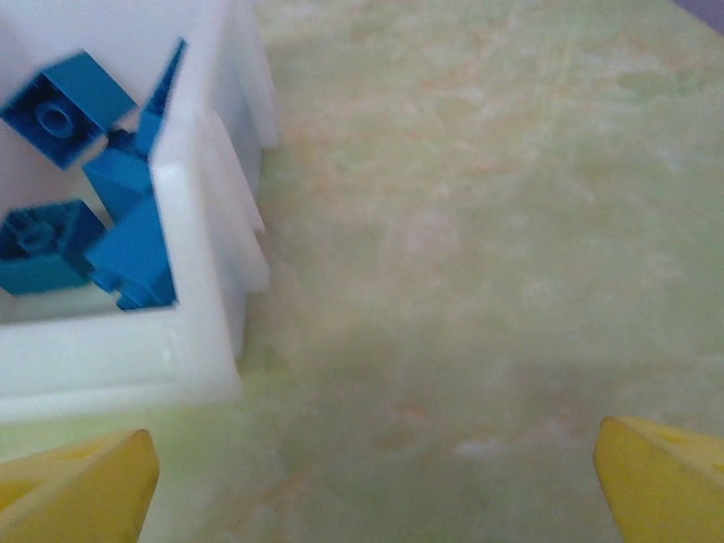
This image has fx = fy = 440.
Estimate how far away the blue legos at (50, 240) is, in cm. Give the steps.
Actual span: about 3.6 cm
Endpoints: (46, 205), (57, 290)
Apparent span = sqrt((57 - 46)^2 + (290 - 205)^2) = 86 px
Depth = focal length * actual span / apparent span = 440 * 3.6 / 86 = 18.4 cm
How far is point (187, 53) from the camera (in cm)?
14.0
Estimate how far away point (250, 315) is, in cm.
17.1
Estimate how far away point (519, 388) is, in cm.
14.3
